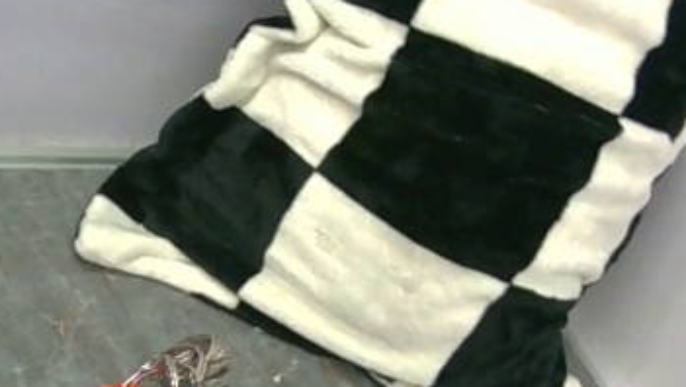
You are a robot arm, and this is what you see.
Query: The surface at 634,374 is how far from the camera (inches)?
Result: roughly 32in
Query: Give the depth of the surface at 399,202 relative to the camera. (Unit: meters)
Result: roughly 0.61m
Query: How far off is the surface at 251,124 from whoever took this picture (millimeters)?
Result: roughly 661mm
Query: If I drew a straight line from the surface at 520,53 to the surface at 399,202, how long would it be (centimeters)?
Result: roughly 12cm
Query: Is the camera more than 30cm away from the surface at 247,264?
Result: yes
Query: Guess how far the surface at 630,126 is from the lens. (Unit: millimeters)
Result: roughly 628mm
